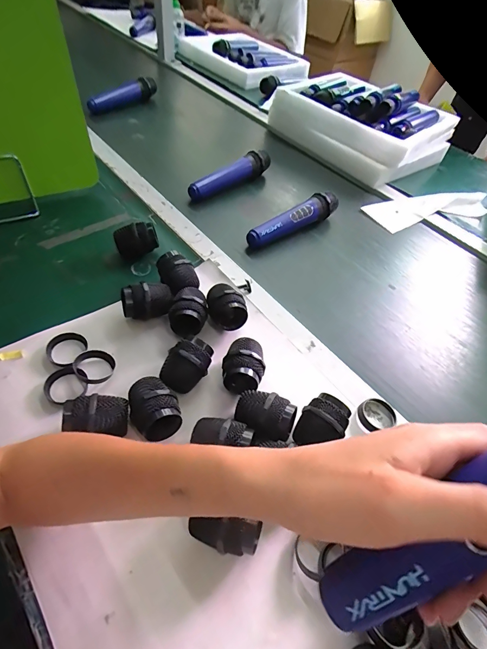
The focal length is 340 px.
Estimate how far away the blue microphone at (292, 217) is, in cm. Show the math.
Edges: (248, 247), (336, 197)
True size across the view ~ 17.9 cm
Size in pixels = sqrt((336 - 248)**2 + (247 - 197)**2) = 101 px
Distance from the camera = focal length * true size / size in pixels = 340 * 17.9 / 101 = 60.3 cm
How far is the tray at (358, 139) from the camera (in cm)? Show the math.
Edges: (273, 98), (441, 162)
True size across the view ~ 43.8 cm
Size in pixels = sqrt((441 - 273)**2 + (162 - 98)**2) = 180 px
Distance from the camera = focal length * true size / size in pixels = 340 * 43.8 / 180 = 82.7 cm
